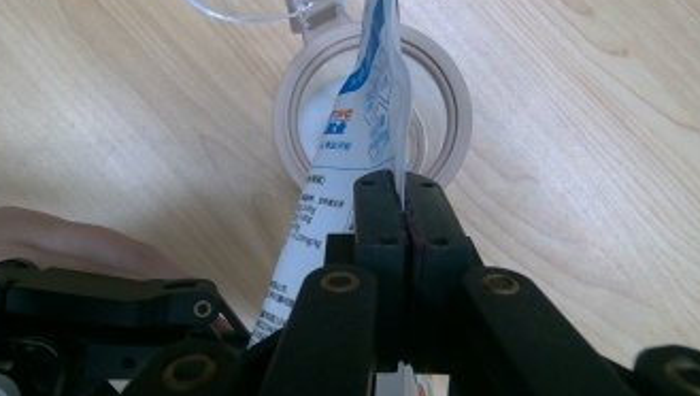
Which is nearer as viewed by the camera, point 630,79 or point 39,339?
point 39,339

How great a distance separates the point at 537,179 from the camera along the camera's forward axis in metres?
0.279

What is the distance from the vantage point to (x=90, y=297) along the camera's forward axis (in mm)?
106

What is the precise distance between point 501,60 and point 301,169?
0.162 meters

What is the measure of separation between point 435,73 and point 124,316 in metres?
0.139

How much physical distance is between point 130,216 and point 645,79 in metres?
0.321

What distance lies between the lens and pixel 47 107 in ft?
0.886

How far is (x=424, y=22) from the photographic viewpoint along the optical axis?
27.5 cm

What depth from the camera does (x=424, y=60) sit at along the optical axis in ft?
0.605

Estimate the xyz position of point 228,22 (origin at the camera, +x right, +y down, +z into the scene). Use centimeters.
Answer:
(-7.2, -10.4, 27.2)

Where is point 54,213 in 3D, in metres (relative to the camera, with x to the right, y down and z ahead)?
(-0.173, 0.009, 0.271)

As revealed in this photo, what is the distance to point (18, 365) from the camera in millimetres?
120

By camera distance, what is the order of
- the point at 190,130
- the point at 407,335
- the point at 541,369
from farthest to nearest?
1. the point at 190,130
2. the point at 407,335
3. the point at 541,369

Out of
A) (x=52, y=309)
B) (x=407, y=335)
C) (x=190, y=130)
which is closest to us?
(x=407, y=335)

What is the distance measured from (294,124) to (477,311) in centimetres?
13.0

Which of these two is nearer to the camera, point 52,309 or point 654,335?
point 52,309

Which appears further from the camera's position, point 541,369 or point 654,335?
point 654,335

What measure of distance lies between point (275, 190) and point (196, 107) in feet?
0.221

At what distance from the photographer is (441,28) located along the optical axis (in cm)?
27.5

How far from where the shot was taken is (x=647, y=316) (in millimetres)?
282

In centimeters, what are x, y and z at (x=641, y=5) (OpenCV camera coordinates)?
(17.9, -11.8, 27.8)

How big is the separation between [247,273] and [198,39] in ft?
0.463

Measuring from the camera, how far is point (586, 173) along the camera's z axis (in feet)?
0.917
